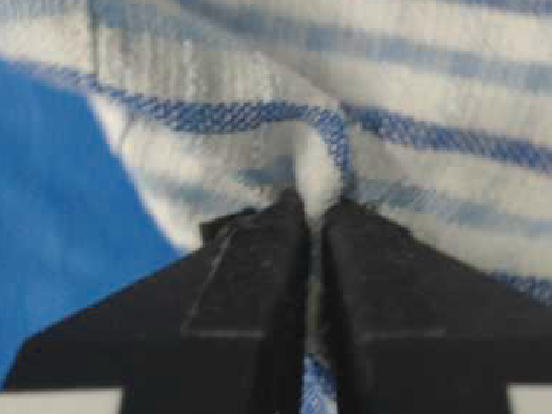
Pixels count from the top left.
<question>Say the depth of the spot at [16, 167]. Report lengths in centimeters. Round it.</question>
<answer>16 cm.</answer>
<question>Depth reading at the spot at [263, 99]? Report lengths in centimeters. Round it.</question>
<answer>16 cm.</answer>
<question>Is the separation between the spot at [467, 96] and the camera under 27 cm? Yes or no?</question>
<answer>Yes.</answer>
<question>Camera distance of the spot at [385, 23]? Report lengths in centimeters. Round it.</question>
<answer>16 cm.</answer>
<question>Report the depth value at the spot at [376, 28]. Report lengths in centimeters. Round it.</question>
<answer>17 cm.</answer>
